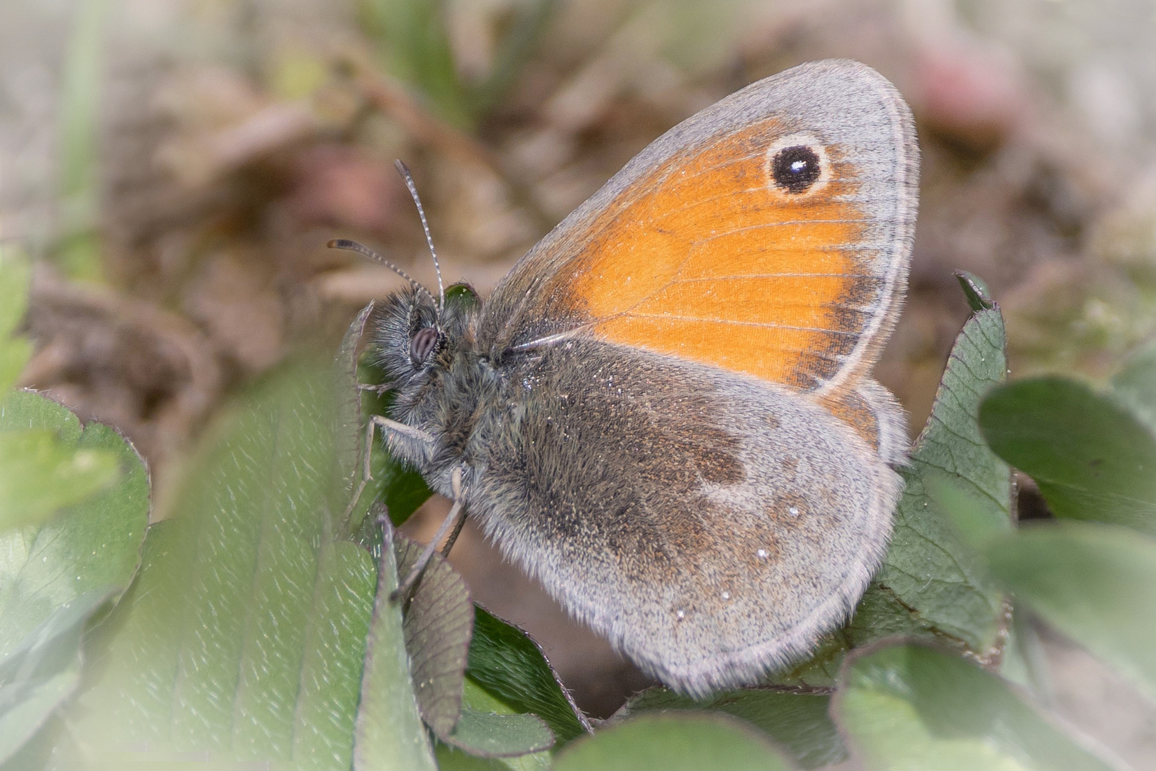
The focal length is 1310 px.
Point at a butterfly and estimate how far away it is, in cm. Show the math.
Pixel: (689, 379)
Edges: (569, 610), (855, 65)
Apparent size = √((855 - 569)² + (610 - 65)²) = 615 px
Physical size ≈ 2.1 cm
Depth = focal length × physical size / apparent size = 1310 × 2.1 / 615 = 4.5 cm
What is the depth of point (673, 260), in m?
0.046
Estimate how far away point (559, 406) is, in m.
0.046
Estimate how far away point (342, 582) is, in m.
0.034
